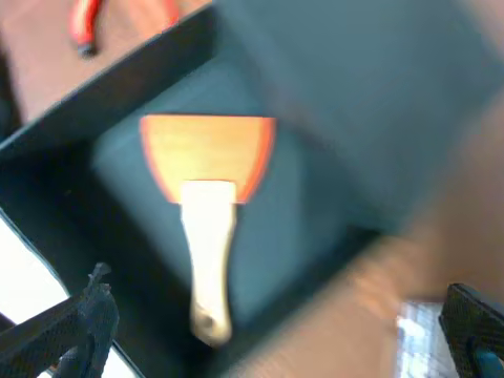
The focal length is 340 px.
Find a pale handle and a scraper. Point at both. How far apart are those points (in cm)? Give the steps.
Pale handle: at (208, 195), depth ≈ 27.3 cm
Scraper: at (206, 150), depth ≈ 27.6 cm
Offset across the image ≈ 3.7 cm
Depth offset = 27.6 - 27.3 = 0.3 cm
Distance = sqrt(offset across the image^2 + depth offset^2) = sqrt(3.7^2 + 0.3^2) = 3.7 cm
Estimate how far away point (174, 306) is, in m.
0.28
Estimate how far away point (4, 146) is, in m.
0.19
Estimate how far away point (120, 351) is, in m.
0.20
